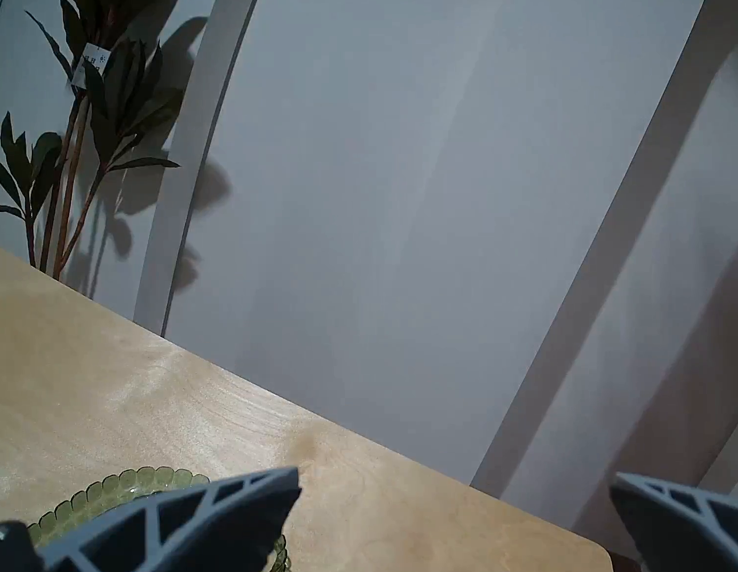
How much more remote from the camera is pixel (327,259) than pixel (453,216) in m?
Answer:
0.30
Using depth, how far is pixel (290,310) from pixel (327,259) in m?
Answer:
0.24
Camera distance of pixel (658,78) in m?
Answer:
1.19
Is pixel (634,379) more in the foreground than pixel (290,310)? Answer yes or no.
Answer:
Yes.
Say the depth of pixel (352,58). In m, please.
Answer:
1.59
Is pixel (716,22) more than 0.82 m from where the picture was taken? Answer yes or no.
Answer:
Yes.
